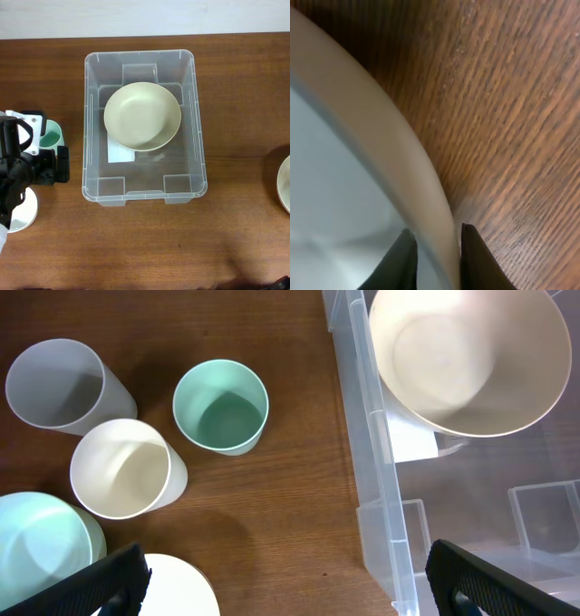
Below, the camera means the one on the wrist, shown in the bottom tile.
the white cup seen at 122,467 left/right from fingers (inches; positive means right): -6.4
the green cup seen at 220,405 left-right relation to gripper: left
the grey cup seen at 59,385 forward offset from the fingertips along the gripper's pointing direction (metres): 0.204
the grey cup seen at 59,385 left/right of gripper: left
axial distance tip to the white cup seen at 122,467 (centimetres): 17.6
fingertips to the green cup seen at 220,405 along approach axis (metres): 0.229
